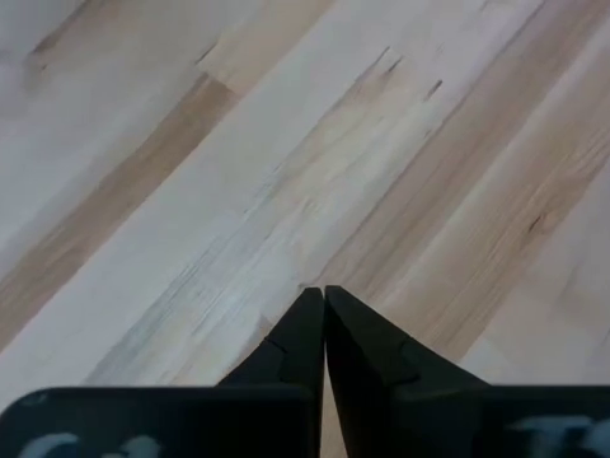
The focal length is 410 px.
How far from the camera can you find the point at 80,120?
0.24 metres

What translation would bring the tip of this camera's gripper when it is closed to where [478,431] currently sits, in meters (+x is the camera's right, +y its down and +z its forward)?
(0.012, -0.002, -0.071)

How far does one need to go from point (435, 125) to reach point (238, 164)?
111 millimetres

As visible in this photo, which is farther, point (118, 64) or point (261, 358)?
point (118, 64)

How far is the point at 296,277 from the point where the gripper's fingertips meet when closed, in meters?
0.10

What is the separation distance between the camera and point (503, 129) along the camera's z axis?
0.753 feet

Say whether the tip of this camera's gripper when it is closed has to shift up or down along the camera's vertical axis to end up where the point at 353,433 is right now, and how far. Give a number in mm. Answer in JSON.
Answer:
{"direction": "down", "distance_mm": 19}

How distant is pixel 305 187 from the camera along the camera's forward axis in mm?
223

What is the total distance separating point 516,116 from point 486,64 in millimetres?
36

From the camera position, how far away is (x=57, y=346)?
0.661 feet

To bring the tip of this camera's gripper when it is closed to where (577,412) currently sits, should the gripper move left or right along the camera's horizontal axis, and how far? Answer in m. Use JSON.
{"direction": "right", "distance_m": 0.019}

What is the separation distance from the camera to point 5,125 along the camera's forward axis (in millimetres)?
240

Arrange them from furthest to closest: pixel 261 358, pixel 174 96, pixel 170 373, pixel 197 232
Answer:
pixel 174 96 → pixel 197 232 → pixel 170 373 → pixel 261 358

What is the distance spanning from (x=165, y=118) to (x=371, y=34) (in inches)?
5.23

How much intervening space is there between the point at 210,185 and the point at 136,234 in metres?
0.05

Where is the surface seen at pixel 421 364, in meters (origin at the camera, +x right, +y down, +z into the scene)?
(0.018, 0.021, 0.065)

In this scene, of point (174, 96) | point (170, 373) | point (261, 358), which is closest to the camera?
point (261, 358)

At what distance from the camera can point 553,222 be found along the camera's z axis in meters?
0.21

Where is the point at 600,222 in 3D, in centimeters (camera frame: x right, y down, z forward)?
(14.8, -0.3, 21.3)

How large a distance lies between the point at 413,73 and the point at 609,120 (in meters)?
0.11

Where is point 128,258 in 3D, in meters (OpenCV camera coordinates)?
(-0.094, 0.016, 0.214)

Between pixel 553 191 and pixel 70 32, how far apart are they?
303 mm

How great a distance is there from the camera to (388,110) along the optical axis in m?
0.23

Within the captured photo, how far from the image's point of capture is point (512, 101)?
0.23 metres

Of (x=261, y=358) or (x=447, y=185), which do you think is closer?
(x=261, y=358)

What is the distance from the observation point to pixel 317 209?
21.9 centimetres

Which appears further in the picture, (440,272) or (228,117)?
(228,117)
